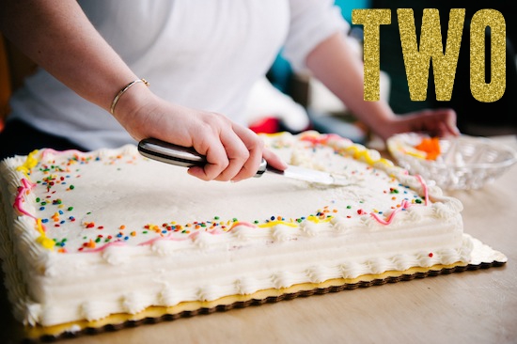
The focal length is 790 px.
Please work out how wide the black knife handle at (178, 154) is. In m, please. I'd say 0.020 m.
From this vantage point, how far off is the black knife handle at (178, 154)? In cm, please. Close to 81.3 cm.
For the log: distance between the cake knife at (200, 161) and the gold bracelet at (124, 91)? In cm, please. About 11.3 cm, straight-line.
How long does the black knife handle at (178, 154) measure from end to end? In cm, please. Around 13.3 cm long.
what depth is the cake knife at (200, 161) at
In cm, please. Roughly 82.8 cm.
